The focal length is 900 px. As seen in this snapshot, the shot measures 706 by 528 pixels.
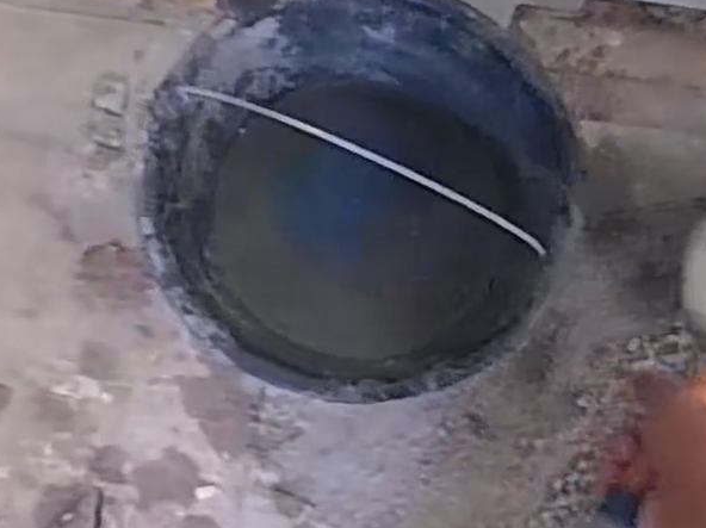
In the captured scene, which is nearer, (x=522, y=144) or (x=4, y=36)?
(x=522, y=144)

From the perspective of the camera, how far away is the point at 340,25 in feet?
1.966

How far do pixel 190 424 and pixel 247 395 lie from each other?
0.048 metres

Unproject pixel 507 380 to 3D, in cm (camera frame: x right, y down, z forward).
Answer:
(11.5, 8.6, 67.7)

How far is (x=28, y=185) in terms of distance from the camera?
72.4cm

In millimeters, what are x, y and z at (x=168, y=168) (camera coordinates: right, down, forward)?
(-118, -61, 573)

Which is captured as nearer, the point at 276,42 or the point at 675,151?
the point at 276,42

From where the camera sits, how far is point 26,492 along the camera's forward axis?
2.244ft

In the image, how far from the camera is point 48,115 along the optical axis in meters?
0.730

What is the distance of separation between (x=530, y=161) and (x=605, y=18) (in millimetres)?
237

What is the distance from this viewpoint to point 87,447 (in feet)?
2.258

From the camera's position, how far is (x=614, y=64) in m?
0.736

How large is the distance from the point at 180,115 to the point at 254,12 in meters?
0.081

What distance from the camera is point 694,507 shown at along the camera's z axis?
50.2cm

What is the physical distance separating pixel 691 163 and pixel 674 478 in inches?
11.46

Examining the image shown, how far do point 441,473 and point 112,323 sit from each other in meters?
0.274

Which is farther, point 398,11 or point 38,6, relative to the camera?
point 38,6

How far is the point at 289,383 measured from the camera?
69.4 cm

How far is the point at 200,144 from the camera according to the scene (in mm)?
602

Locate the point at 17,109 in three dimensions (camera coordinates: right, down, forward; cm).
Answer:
(-27.4, -12.7, 73.0)

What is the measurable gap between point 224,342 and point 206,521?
0.206 meters
